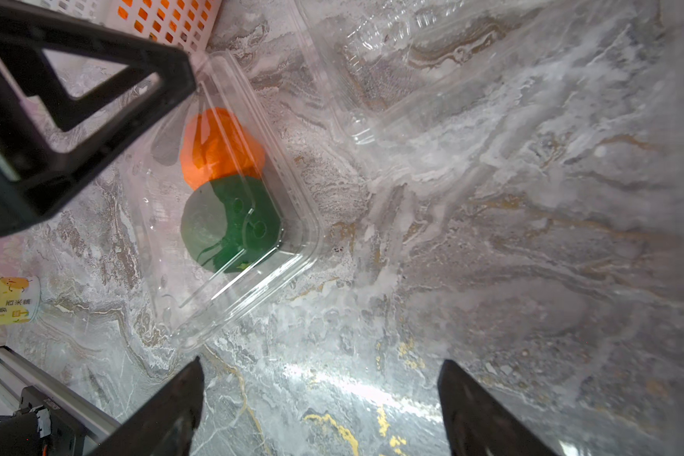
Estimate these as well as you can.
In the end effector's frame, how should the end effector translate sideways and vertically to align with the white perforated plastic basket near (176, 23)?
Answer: 5.5 inches to the left and 5.5 inches up
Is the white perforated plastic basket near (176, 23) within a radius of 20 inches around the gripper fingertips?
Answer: yep
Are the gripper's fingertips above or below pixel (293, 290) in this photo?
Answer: below
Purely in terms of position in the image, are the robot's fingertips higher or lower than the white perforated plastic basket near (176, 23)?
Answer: lower
